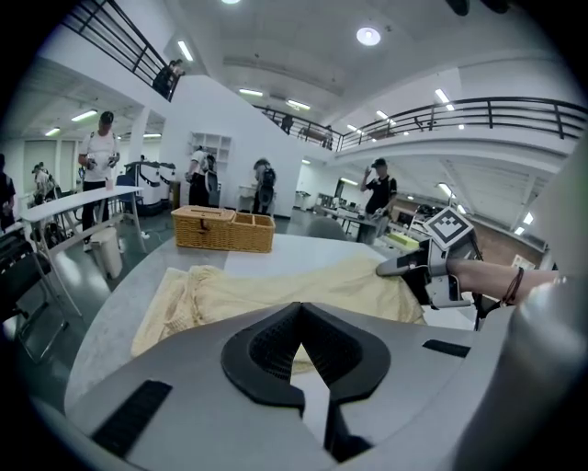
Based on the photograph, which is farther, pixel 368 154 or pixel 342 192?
pixel 342 192

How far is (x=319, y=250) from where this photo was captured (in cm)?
56.4

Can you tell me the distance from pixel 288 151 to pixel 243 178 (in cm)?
142.0

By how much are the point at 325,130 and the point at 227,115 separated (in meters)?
3.910

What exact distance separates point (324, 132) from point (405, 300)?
20.867 ft

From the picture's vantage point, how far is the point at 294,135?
5092 millimetres

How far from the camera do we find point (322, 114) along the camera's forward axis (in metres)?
6.547

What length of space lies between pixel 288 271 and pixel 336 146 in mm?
6390

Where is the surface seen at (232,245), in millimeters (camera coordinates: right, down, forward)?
(-197, 34, 396)

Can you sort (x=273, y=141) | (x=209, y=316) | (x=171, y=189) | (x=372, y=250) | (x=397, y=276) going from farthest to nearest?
(x=273, y=141) > (x=171, y=189) > (x=372, y=250) > (x=397, y=276) > (x=209, y=316)

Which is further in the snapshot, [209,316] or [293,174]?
[293,174]

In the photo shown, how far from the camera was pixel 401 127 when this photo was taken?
2638 mm

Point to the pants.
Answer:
(275, 291)

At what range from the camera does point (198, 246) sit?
0.361 m

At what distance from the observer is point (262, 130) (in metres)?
3.021

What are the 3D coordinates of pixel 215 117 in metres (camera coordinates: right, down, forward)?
(-2.032, -2.868, 2.512)

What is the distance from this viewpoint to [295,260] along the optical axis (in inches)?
17.39

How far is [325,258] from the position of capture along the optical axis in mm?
504
